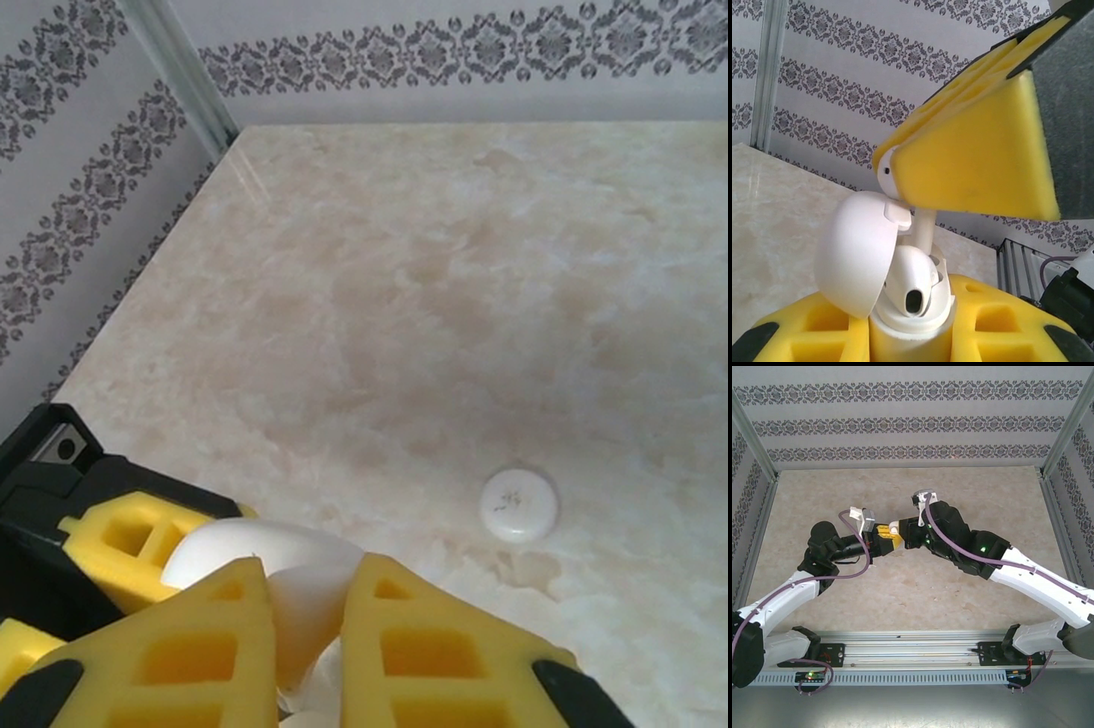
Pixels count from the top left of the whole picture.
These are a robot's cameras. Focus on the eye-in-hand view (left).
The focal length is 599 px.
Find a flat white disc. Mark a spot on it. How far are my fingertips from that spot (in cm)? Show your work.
Where the fingertips would meet: at (310, 595), depth ≈ 9.3 cm
Flat white disc: at (519, 504), depth ≈ 38.5 cm
Forward = object depth − fingertip depth = 38.5 − 9.3 = 29.2 cm
Right of the fingertips ≈ 13.7 cm
Down from the fingertips ≈ 5.1 cm
Total distance = √(forward² + right² + down²) = √(29.2² + 13.7² + 5.1²) = 32.7 cm
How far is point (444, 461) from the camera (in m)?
0.441
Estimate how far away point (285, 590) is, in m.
0.089
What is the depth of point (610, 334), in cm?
44.4
